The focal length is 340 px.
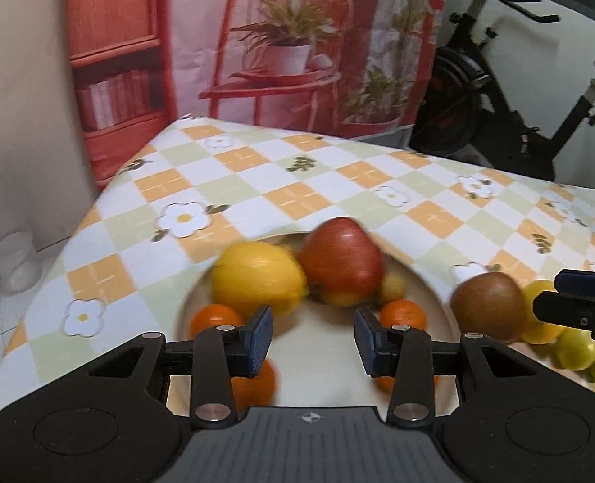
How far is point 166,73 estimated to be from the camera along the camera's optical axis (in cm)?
59.9

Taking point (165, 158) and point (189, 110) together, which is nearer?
point (165, 158)

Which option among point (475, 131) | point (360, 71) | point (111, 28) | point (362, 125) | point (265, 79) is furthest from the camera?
point (475, 131)

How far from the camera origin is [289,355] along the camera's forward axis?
0.219 meters

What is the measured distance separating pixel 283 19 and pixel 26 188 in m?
0.869

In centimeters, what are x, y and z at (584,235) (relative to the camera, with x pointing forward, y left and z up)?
(37.4, -43.7, 0.6)

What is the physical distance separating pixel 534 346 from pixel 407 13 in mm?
1112

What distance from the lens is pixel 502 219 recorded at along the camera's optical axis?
37.5 centimetres

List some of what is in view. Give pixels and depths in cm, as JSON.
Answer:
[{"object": "yellow lemon", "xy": [257, 278], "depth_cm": 20.7}, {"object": "glossy red apple", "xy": [343, 260], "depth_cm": 22.3}]

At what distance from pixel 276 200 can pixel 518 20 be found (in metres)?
1.537

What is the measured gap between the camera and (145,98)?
600 millimetres

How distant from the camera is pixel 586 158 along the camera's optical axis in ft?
3.433

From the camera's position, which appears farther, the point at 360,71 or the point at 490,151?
the point at 490,151

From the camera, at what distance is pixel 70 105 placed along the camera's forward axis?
71.1 cm

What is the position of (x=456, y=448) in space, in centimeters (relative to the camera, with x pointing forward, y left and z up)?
(4.7, -2.8, -3.7)

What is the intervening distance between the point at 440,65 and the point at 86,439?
4.972 ft

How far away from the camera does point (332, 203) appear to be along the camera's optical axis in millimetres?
360

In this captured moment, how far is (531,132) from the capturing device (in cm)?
89.6
